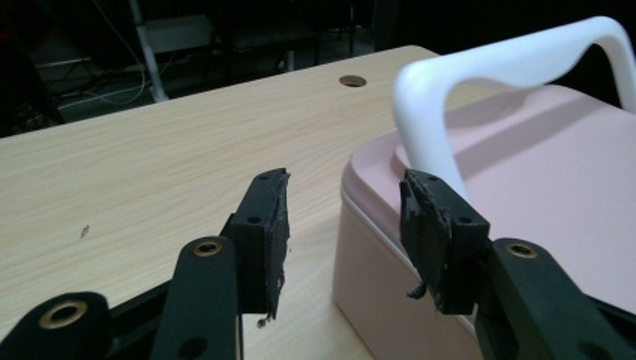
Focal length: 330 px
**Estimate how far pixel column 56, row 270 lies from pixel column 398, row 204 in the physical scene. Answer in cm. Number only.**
30.3

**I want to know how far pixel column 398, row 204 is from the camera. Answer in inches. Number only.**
6.4

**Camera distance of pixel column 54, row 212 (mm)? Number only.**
331

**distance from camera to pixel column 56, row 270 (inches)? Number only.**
11.1

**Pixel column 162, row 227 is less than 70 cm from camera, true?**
Yes.

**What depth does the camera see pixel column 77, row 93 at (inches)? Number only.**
67.7

